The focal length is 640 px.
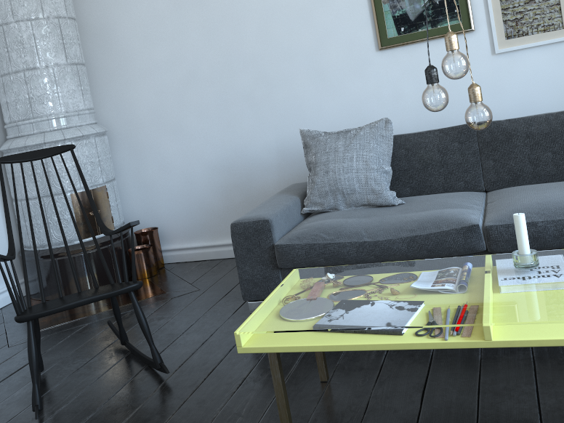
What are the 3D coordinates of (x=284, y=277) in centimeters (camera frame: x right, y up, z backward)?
(1, -32, -315)

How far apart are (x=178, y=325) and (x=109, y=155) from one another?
63.7 inches

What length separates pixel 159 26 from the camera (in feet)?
14.1

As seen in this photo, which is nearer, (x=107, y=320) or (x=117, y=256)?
(x=107, y=320)

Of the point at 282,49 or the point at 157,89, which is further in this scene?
the point at 157,89

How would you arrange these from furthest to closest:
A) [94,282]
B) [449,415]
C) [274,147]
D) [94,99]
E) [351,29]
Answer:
1. [94,99]
2. [274,147]
3. [351,29]
4. [94,282]
5. [449,415]

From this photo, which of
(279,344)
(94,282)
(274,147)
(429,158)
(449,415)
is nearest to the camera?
(279,344)

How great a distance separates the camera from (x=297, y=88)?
13.4ft

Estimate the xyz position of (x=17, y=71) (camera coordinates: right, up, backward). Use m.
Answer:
(-1.71, 0.90, -4.00)

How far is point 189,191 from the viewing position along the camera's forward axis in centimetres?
451

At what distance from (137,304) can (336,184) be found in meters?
1.26

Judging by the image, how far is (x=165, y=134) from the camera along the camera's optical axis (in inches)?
176

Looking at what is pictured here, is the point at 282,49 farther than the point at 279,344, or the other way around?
the point at 282,49

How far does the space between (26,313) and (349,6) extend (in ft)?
8.43

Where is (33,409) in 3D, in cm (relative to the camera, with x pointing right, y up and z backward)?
(-95, -75, -248)

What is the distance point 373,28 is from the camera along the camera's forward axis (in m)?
3.86

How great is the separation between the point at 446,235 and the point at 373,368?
0.71m

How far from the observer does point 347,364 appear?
2.53 metres

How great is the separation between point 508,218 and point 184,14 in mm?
2552

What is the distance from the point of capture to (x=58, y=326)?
363 cm

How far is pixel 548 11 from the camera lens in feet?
11.7

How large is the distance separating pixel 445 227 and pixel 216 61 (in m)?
2.08

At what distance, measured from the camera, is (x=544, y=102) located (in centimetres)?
367
